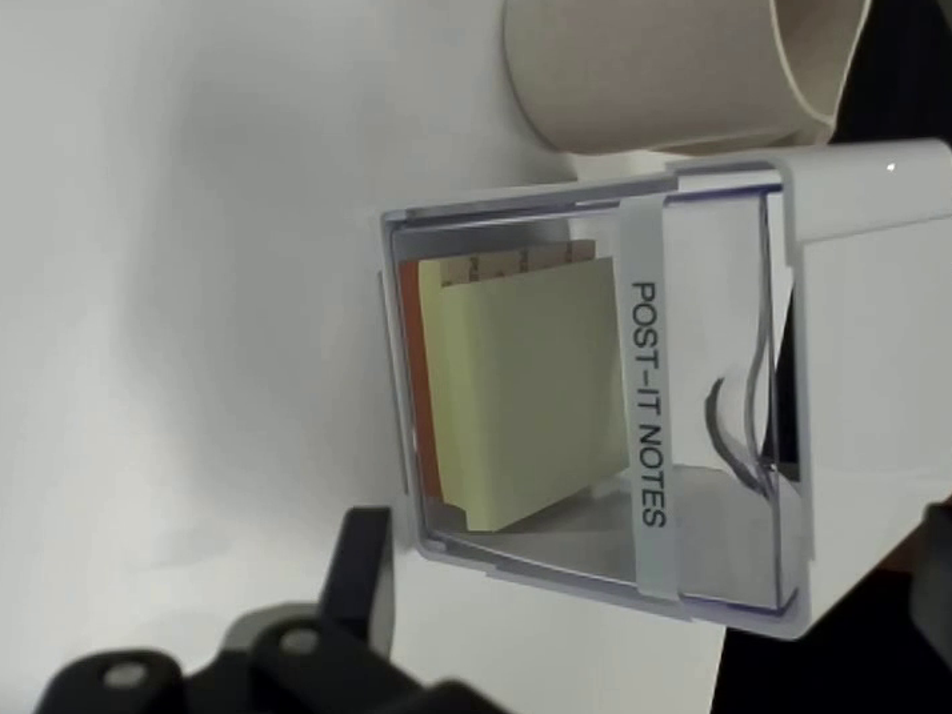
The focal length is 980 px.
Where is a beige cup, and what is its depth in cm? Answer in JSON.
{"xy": [680, 19], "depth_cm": 29.5}
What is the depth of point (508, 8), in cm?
34.3
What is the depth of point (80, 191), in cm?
23.5
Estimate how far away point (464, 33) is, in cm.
33.1
